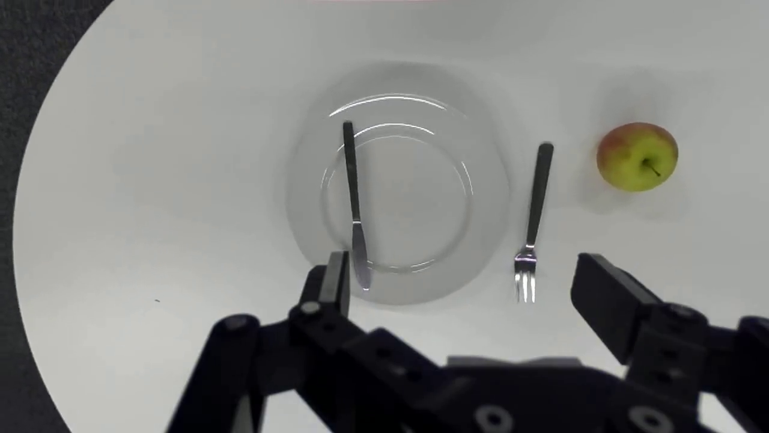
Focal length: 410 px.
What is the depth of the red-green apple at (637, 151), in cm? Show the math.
True size ≈ 6.5 cm
Opposite edges: (637, 122), (637, 191)
Size in pixels = 191 - 122 = 69 px
Depth = focal length × true size / size in pixels = 410 × 6.5 / 69 = 38.6 cm
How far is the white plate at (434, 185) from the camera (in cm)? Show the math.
True size ≈ 28.2 cm
Opposite edges: (398, 63), (398, 304)
Size in pixels = 304 - 63 = 241 px
Depth = focal length × true size / size in pixels = 410 × 28.2 / 241 = 48.0 cm
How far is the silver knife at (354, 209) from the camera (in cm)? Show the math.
True size ≈ 20.2 cm
Opposite edges: (344, 122), (364, 288)
Size in pixels = √((364 - 344)² + (288 - 122)²) = 167 px
Depth = focal length × true size / size in pixels = 410 × 20.2 / 167 = 49.6 cm
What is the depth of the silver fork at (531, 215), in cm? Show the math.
True size ≈ 18.3 cm
Opposite edges: (522, 294), (541, 144)
Size in pixels = √((541 - 522)² + (294 - 144)²) = 151 px
Depth = focal length × true size / size in pixels = 410 × 18.3 / 151 = 49.7 cm
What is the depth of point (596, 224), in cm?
47.0
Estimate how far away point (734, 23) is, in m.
0.392
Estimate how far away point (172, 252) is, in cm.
54.6
